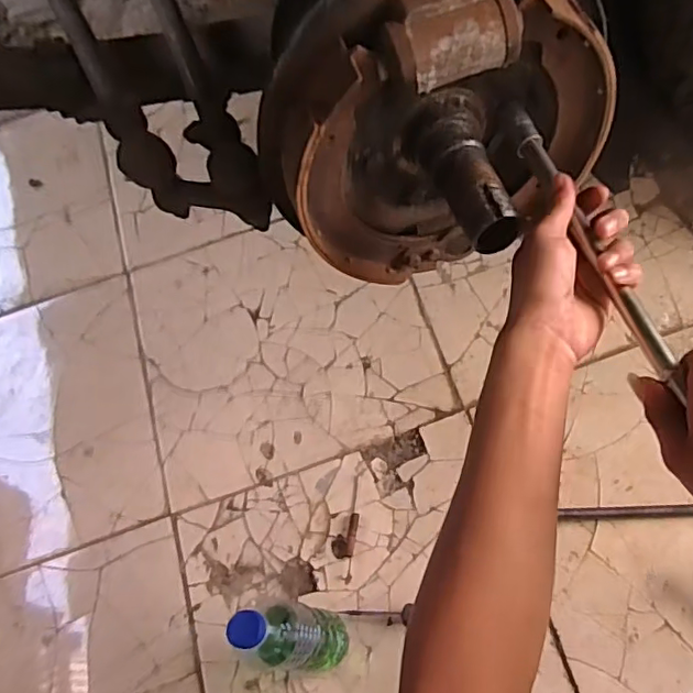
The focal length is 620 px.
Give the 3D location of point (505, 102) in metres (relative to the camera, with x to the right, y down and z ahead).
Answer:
(0.123, -0.181, 0.476)

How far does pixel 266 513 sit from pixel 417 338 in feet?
0.98

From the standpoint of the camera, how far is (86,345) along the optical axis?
0.94 metres

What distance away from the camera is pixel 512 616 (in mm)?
331

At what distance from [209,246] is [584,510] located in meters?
0.65

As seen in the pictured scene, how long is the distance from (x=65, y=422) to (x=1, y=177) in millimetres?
462

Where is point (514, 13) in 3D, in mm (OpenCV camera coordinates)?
(104, -198, 385)

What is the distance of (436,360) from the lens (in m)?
0.81

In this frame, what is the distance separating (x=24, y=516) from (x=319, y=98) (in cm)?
66.4

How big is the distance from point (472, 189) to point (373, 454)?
421 mm

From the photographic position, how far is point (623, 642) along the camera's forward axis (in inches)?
23.19

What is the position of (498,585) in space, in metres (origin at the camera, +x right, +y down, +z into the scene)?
(0.089, 0.140, 0.335)

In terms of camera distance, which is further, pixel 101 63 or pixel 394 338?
pixel 394 338

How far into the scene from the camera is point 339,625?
0.65m

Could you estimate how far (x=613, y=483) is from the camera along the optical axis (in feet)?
2.19

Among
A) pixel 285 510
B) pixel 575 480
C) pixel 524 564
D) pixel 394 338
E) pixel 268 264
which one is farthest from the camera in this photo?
pixel 268 264

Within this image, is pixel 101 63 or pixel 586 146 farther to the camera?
pixel 101 63

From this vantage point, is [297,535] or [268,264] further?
[268,264]

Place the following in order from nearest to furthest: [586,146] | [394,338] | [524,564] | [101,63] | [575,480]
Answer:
[524,564] → [586,146] → [101,63] → [575,480] → [394,338]

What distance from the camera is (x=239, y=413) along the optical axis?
2.774ft

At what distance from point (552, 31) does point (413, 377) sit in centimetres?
46.8

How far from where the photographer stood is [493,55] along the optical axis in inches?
15.48

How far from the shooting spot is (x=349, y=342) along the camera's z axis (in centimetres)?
85.7
